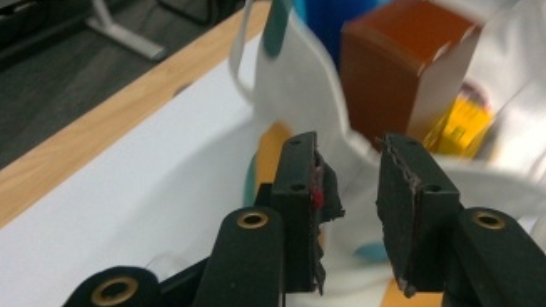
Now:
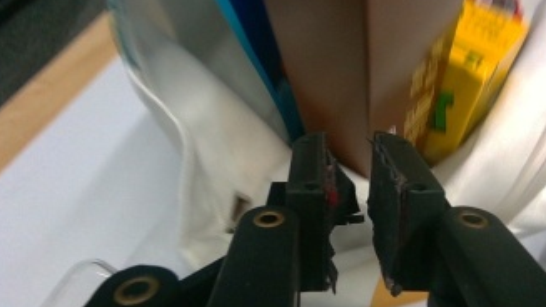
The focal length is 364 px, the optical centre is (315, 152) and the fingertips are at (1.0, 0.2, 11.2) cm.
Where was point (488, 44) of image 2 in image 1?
[467, 123]
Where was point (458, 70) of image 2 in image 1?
[448, 139]
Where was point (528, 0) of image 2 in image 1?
[491, 102]
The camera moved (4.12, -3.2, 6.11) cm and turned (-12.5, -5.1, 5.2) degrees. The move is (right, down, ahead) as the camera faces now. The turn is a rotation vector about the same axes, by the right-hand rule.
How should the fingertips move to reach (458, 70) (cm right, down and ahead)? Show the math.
Same point in image 1: (448, 139)
Lens distortion: small
Without the rotation = (448, 139) rotated by (12.5, 5.1, -5.2) degrees = (486, 41)
Disparity in y = 41 - 70 = -29 px
Pixels from centre = 41 - 152 = -111 px
Depth = (focal length × move down - pixels from centre × move ahead) / disparity = (364 × (-3.2) - (-111) × 6.11) / (-29) = (-1164.8 - (-678.21)) / (-29) = -486.59 / (-29) = 16.8 cm
Right of the camera = (x - centre x) × depth / focal length = (458 - 315) × 16.8 / 364 = 6.6 cm
Down from the camera = (y - centre y) × depth / focal length = (70 - 152) × 16.8 / 364 = -3.8 cm
From the fingertips = (right, down, depth) - fingertips = (6.6, -3.8, 16.8) - (1.0, 0.2, 11.2) = (5.6, -4.0, 5.6) cm
Would closing now pinch that exact spot? no
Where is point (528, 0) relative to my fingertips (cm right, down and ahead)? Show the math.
Same point in image 1: (491, 102)
Lens distortion: small
Without the rotation = (491, 102) rotated by (12.5, 5.1, -5.2) degrees = (536, -7)
Disparity in x = 536 - 528 = 8 px, too small to triangulate
Estimated depth ≈ 26.3 cm
Right of the camera ≈ 15.6 cm
Down from the camera ≈ -11.1 cm
From the fingertips = (right, down, depth) - fingertips = (15.6, -11.1, 26.3) - (1.0, 0.2, 11.2) = (14.6, -11.3, 15.1) cm
Would closing now pinch that exact spot? no
